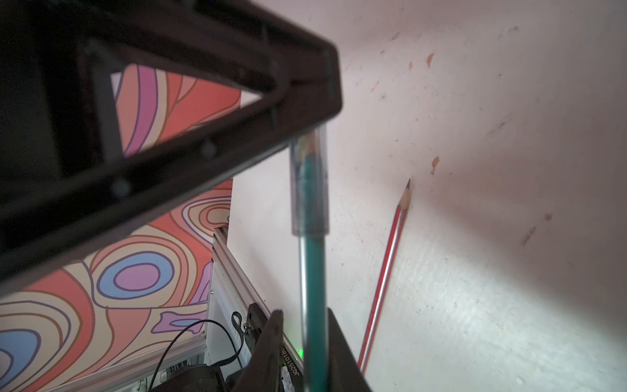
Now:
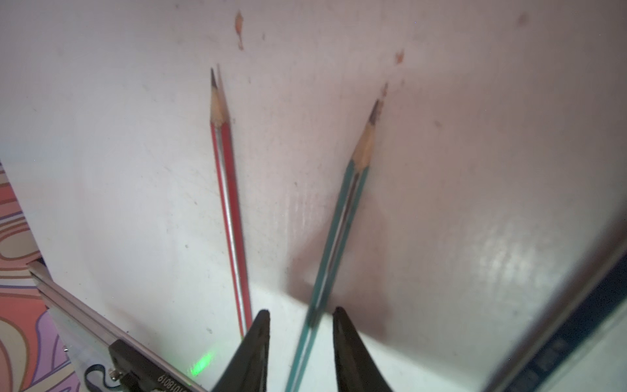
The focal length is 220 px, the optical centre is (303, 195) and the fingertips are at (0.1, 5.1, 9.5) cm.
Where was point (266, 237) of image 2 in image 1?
[410, 283]
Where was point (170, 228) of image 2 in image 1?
[335, 248]
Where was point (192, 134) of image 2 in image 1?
[377, 203]
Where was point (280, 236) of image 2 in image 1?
[420, 286]
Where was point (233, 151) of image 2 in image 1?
[404, 223]
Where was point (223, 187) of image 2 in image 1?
[390, 241]
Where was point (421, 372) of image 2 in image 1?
out of view
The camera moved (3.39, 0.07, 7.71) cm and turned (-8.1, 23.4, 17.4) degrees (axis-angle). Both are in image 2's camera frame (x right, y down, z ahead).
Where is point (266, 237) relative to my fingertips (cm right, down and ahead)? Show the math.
In image 1: (410, 283)
Lens distortion: small
Without the rotation = (410, 283) rotated by (8.1, -23.4, -17.4) degrees = (325, 223)
Shift in x = 325 - 266 = 59 px
Pixels from centre = 325 - 303 = 22 px
Depth = (focal length * move right - pixels from centre * move ahead) / shift = (220 * 3.39 - 22 * 7.71) / 59 = (745.8 - 169.62) / 59 = 576.18 / 59 = 9.8 cm
Right of the camera ≈ -1.6 cm
Down from the camera ≈ 1.7 cm
From the fingertips = (right, down, depth) - fingertips = (-1.6, 1.7, 9.8) - (0.1, 5.1, 9.5) = (-1.7, -3.4, 0.3) cm
Is that point where the fingertips would close? no
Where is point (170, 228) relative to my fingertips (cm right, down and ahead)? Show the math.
In image 1: (335, 248)
Lens distortion: small
Without the rotation = (335, 248) rotated by (8.1, -23.4, -17.4) degrees = (255, 218)
Shift in x = 255 - 170 = 85 px
Pixels from centre = 255 - 303 = -48 px
Depth = (focal length * move right - pixels from centre * move ahead) / shift = (220 * 3.39 - (-48) * 7.71) / 85 = (745.8 - (-370.08)) / 85 = 1115.88 / 85 = 13.1 cm
Right of the camera ≈ -7.9 cm
Down from the camera ≈ 1.8 cm
From the fingertips = (right, down, depth) - fingertips = (-7.9, 1.8, 13.1) - (0.1, 5.1, 9.5) = (-8.0, -3.3, 3.6) cm
Is that point where the fingertips would close? no
